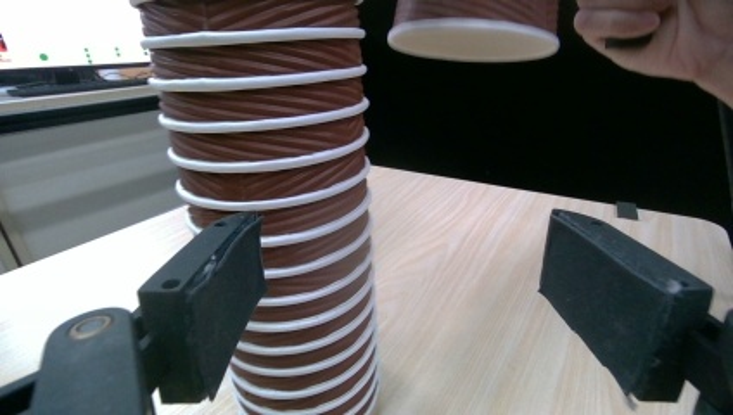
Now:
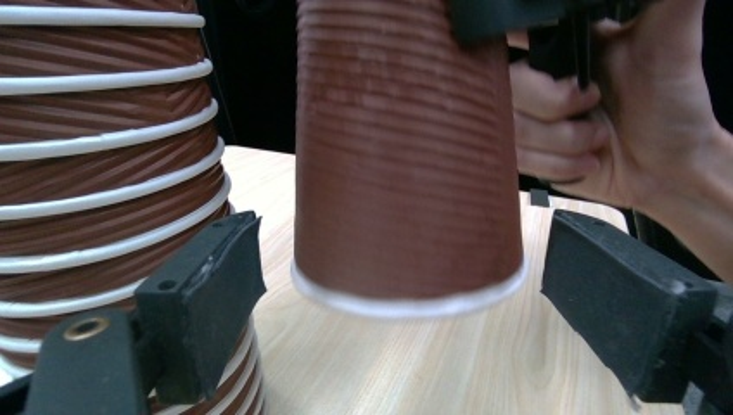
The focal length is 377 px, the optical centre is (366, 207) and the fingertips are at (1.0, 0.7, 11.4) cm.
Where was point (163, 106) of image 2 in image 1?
[324, 139]
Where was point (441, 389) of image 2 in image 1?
[534, 378]
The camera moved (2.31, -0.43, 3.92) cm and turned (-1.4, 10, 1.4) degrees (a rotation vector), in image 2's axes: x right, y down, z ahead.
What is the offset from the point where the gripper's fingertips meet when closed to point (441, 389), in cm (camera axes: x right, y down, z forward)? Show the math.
Match in image 1: (534, 378)
Lens distortion: small
Corrected for the turn = (534, 378) rotated by (1.4, -10, -1.4) degrees = (463, 354)
Parallax in y = 354 − 389 = -35 px
Pixels from centre = 354 − 207 = 147 px
Depth = (focal length × move down − pixels from centre × move ahead) / parallax = (377 × (-0.43) − 147 × 3.92) / (-35) = (-162.11 − 576.24) / (-35) = -738.35 / (-35) = 21.1 cm
Right of the camera = (x − centre x) × depth / focal length = (441 − 366) × 21.1 / 377 = 4.2 cm
Down from the camera = (y − centre y) × depth / focal length = (389 − 207) × 21.1 / 377 = 10.2 cm
Offset = (right, down, depth) − fingertips = (4.2, 10.2, 21.1) − (1.0, 0.7, 11.4) = (3.2, 9.5, 9.7) cm
Between the fingers? no
